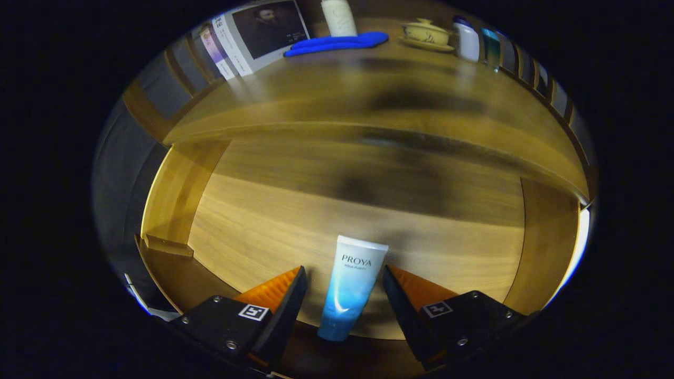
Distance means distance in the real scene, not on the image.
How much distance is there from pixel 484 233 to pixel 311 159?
0.750 feet

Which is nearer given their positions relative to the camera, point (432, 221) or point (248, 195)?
point (432, 221)

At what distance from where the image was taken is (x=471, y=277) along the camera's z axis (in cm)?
11.2

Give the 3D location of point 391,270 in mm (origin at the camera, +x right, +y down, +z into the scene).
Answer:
(44, 75, 122)

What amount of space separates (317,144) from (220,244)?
0.206 meters

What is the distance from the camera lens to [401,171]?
182 mm

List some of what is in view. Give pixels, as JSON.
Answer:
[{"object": "blue cloth", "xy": [337, 43]}, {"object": "saucer", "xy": [430, 47]}, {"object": "white-to-blue cosmetic tube", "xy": [352, 282]}, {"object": "wooden countertop", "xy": [368, 89]}, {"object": "pulled-out wooden drawer", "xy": [176, 197]}, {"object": "white bottle", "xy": [339, 16]}]

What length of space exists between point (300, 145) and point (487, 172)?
25.5 centimetres

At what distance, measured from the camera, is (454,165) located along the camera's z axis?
0.171 meters

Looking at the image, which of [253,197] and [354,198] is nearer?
[354,198]

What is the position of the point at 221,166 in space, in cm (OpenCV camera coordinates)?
(-20.0, -4.8, 25.1)

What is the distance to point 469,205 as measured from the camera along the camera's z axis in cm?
14.7

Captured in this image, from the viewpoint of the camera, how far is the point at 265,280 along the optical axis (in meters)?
0.155

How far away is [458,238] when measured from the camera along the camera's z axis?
0.447 feet

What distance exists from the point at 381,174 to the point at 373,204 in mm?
41

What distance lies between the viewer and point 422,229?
0.150 m

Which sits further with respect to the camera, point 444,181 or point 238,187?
point 238,187

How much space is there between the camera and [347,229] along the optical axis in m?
0.166
